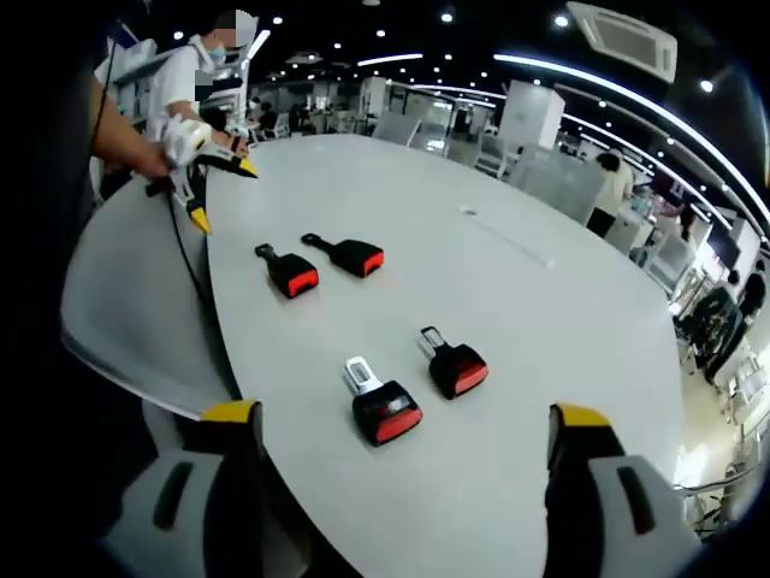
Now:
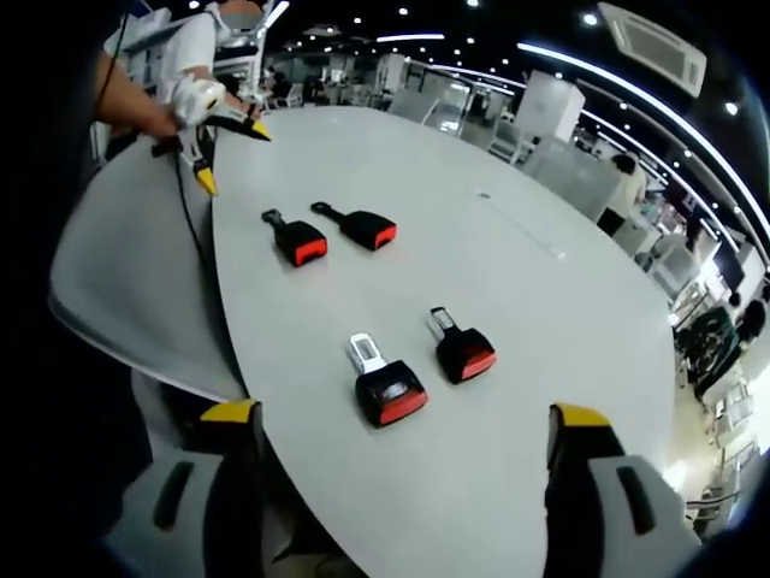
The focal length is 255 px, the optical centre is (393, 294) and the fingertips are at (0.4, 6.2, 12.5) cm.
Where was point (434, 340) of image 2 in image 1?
[426, 358]
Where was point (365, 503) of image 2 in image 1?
[366, 518]
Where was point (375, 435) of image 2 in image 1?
[375, 452]
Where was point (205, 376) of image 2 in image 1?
[206, 402]
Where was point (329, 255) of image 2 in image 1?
[320, 285]
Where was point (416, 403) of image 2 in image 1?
[412, 420]
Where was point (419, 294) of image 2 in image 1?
[408, 315]
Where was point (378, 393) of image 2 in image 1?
[374, 412]
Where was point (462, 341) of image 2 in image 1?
[454, 357]
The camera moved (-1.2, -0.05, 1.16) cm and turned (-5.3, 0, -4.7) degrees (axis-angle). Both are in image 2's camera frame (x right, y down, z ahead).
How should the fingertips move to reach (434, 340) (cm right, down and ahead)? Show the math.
In image 1: (426, 358)
Lens distortion: small
Without the rotation = (426, 358) rotated by (5.3, 0, 4.7) degrees = (421, 336)
Disparity in x = 421 - 434 = -13 px
Pixels from centre = 421 - 393 = 28 px
Depth = (focal length · move right - pixels from centre · move ahead) / disparity = (255 · (-1.2) - 28 · 1.16) / (-13) = (-306 - 32.48) / (-13) = -338.48 / (-13) = 26.0 cm
Right of the camera = (x - centre x) · depth / focal length = (434 - 393) · 26.0 / 255 = 4.2 cm
Down from the camera = (y - centre y) · depth / focal length = (340 - 294) · 26.0 / 255 = 4.7 cm
From the fingertips = (right, down, depth) - fingertips = (4.2, 4.7, 26.0) - (0.4, 6.2, 12.5) = (3.8, -1.5, 13.5) cm
Between the fingers? no
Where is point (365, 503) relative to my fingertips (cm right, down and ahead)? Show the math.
In image 1: (366, 518)
Lens distortion: too large to triangulate
Depth by eye ≈ 14.6 cm
Right of the camera ≈ -2.2 cm
Down from the camera ≈ 16.1 cm
From the fingertips = (right, down, depth) - fingertips = (-2.2, 16.1, 14.6) - (0.4, 6.2, 12.5) = (-2.6, 9.9, 2.1) cm
Between the fingers? no
